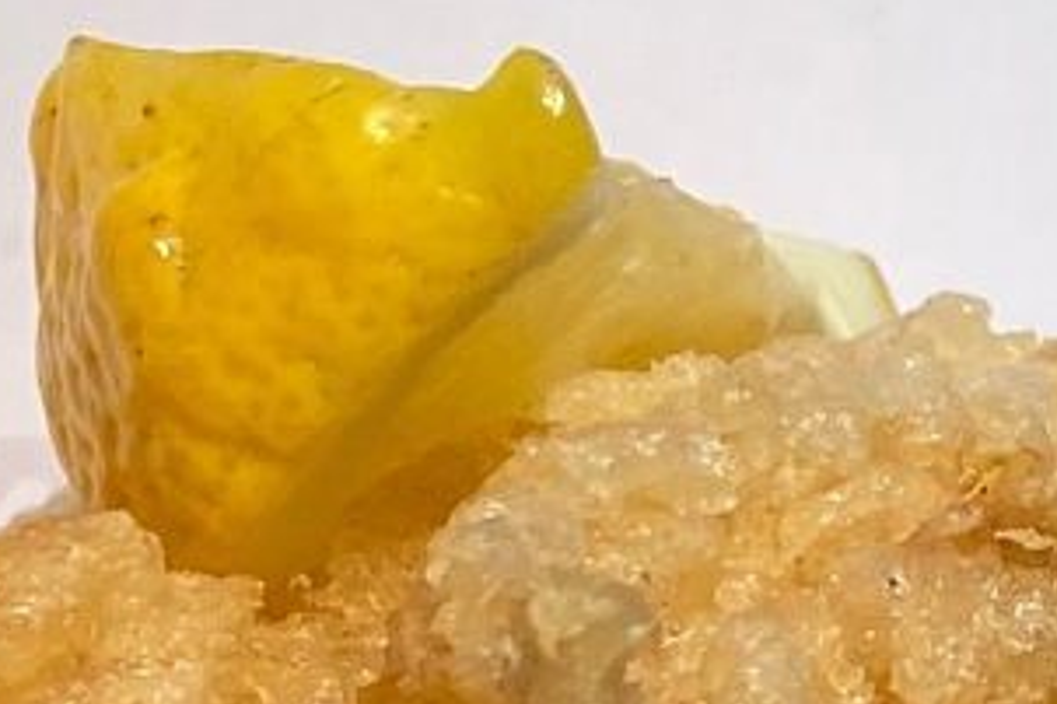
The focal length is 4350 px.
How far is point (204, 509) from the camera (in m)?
0.310
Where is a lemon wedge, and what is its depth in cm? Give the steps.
Position in the image: (358, 285)
Edge pixels: (36, 299), (869, 264)
Span in pixels = sqrt((869 - 36)**2 + (299 - 264)**2) = 834 px
True span ~ 6.0 cm
Distance = focal length * true span / span in pixels = 4350 * 6.0 / 834 = 31.3 cm
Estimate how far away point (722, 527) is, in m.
0.297
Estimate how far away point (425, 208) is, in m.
0.308
